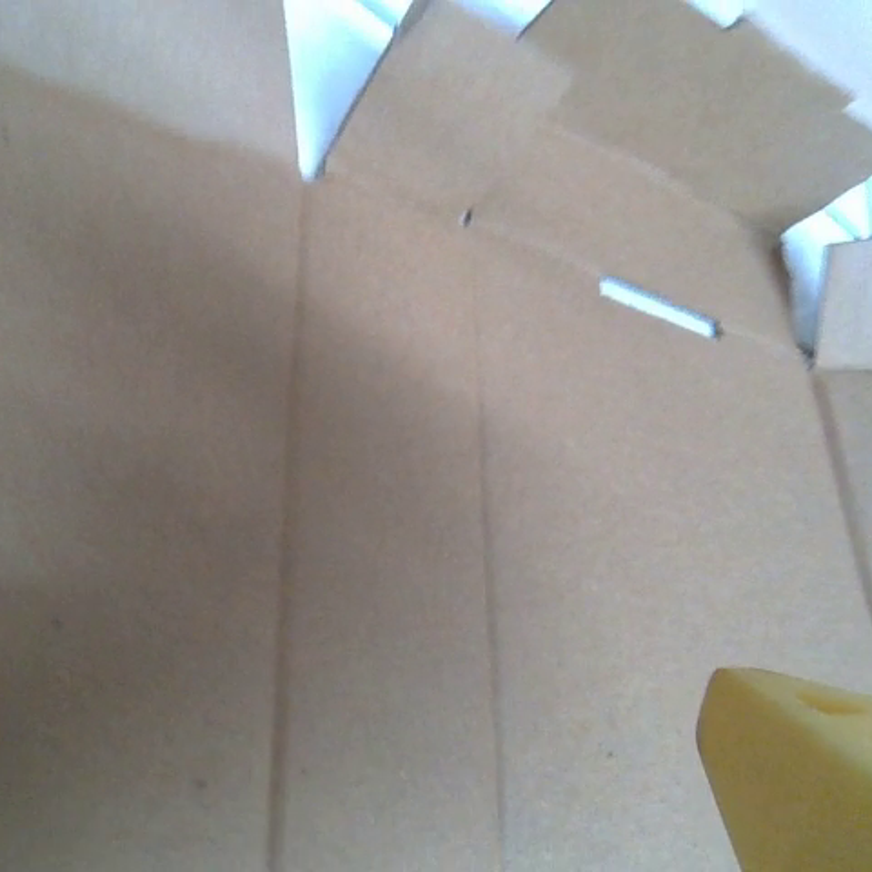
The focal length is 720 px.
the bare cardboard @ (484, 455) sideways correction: right by 4 cm
